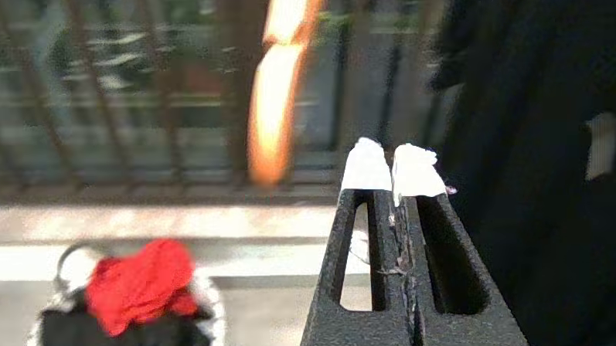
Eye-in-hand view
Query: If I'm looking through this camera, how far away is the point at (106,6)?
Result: The depth is 957 mm.
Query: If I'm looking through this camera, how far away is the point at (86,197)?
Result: The depth is 1316 mm.
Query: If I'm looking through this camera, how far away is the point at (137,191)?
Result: The depth is 1314 mm.
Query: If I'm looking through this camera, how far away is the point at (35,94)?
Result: The depth is 1124 mm.
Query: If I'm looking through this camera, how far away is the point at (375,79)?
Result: The depth is 1058 mm.
